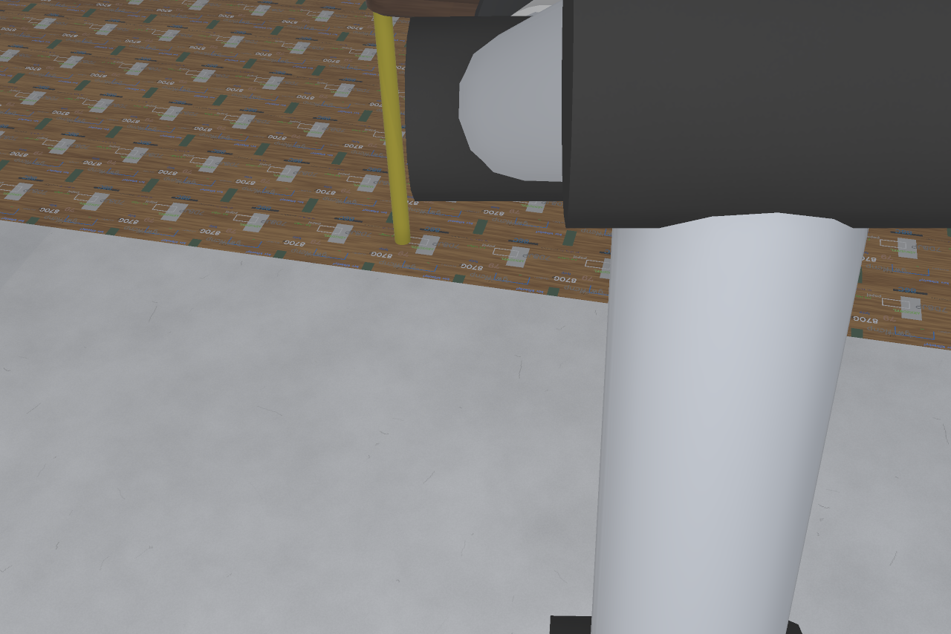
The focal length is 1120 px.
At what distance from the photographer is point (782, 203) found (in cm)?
21.0

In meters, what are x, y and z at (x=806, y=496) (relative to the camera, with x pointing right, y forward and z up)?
(0.080, 0.270, -0.043)

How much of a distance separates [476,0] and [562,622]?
1.393m

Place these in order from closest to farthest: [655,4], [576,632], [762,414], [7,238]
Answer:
[655,4]
[762,414]
[576,632]
[7,238]

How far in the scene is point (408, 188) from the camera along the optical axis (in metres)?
2.080

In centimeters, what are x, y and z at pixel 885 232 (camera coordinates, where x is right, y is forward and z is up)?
(71.0, 193.6, 14.6)

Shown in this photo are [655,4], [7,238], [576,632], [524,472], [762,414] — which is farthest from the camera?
[7,238]

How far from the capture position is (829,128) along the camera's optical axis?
0.196 m

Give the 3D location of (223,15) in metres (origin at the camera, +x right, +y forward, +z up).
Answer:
(-0.597, 2.644, 0.713)

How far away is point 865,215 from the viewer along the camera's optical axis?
0.216 meters

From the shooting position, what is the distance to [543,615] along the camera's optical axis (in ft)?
1.695

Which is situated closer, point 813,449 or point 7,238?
point 813,449

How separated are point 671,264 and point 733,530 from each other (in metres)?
0.073

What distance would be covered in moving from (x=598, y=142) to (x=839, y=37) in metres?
0.044

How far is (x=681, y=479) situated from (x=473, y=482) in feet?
1.072

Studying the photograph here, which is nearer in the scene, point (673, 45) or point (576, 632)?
point (673, 45)

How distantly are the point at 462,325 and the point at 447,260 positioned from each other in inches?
49.02

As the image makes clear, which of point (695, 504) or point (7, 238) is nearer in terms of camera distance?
point (695, 504)

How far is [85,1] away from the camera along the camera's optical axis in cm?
272.3

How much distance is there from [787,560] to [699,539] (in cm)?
2.9

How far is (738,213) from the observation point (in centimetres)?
21.5

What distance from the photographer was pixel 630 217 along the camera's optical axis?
0.220 m

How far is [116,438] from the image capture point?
609mm
